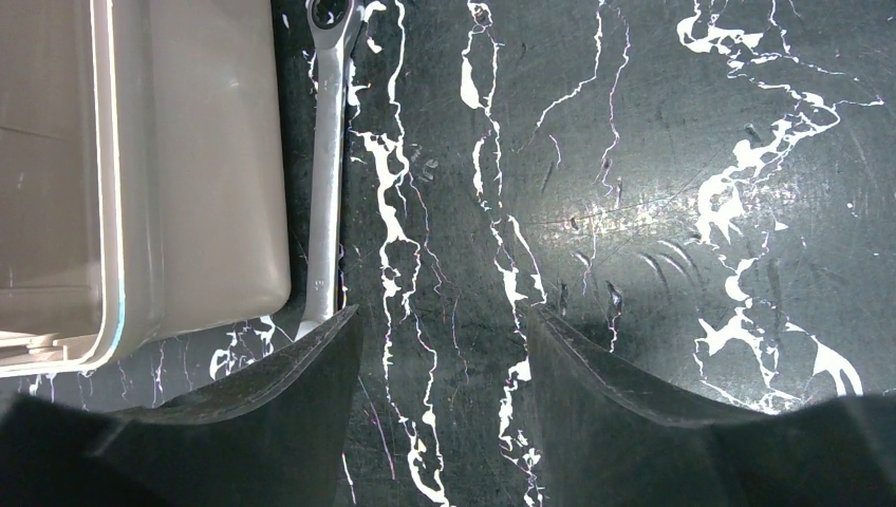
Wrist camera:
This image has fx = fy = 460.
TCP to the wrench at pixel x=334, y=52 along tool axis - 0.17 meters.
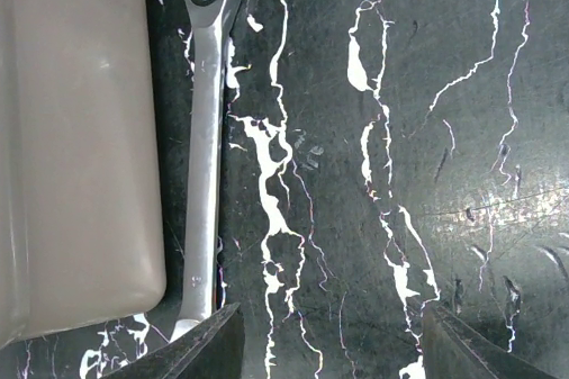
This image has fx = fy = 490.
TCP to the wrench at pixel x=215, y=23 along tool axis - 0.17 meters.
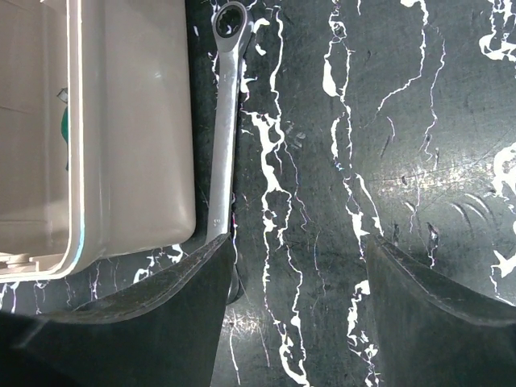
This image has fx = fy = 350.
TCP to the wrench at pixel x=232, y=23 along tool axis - 0.20 meters.
